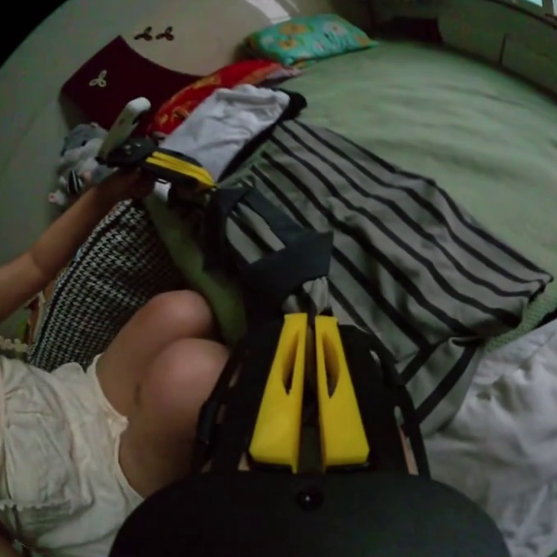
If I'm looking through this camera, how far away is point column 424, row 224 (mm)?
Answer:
292 mm
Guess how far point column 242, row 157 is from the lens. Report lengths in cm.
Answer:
56.1 cm
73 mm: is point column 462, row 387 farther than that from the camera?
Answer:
Yes
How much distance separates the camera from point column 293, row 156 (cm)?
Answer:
47.4 cm
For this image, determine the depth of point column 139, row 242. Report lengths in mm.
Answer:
976 mm
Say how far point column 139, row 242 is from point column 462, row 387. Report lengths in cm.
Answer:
120.1 cm
